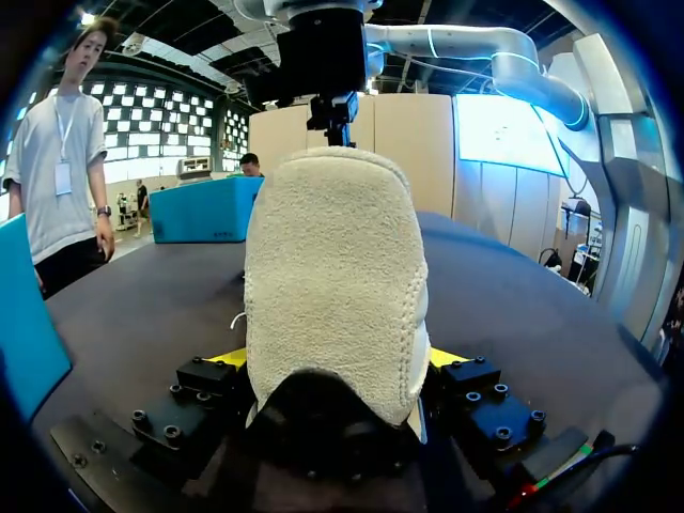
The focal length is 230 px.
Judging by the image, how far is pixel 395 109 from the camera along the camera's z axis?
1.848 meters

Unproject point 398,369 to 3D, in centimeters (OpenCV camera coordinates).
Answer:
(2.2, 4.0, 7.5)

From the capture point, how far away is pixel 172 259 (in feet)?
1.150

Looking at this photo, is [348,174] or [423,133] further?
[423,133]

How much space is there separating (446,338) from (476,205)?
2.265 meters

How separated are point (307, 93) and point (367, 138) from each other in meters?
2.234

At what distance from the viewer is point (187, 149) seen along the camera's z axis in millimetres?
4736

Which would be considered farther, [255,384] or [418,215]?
[418,215]

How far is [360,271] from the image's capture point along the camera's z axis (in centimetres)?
8.0

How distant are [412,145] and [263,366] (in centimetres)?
231.4

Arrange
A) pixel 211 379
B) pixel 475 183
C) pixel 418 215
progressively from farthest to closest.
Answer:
pixel 475 183, pixel 418 215, pixel 211 379

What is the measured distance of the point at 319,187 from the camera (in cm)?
8.1

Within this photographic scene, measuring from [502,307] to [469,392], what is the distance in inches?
7.50

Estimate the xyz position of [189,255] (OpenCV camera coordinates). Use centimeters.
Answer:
(-29.3, -1.1, 37.0)

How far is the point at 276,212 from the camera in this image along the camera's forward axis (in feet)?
0.273

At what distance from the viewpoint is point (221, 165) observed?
213.94 inches

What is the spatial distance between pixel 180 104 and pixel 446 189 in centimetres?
694.3

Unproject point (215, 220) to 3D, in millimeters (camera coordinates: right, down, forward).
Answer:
(-275, -90, 438)

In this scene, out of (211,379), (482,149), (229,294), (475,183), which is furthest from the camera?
(475,183)

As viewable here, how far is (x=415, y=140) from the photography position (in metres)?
1.903

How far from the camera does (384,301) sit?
0.258 feet

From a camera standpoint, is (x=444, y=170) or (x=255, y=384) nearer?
(x=255, y=384)

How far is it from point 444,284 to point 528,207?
2.601 metres
